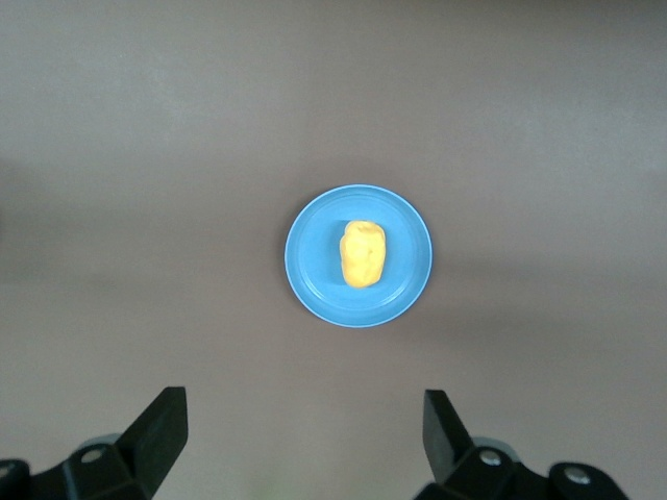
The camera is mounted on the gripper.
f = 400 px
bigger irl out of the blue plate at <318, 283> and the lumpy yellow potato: the blue plate
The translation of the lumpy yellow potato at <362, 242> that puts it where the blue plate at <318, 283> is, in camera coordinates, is 6 centimeters to the left, 6 centimeters down and 6 centimeters forward.
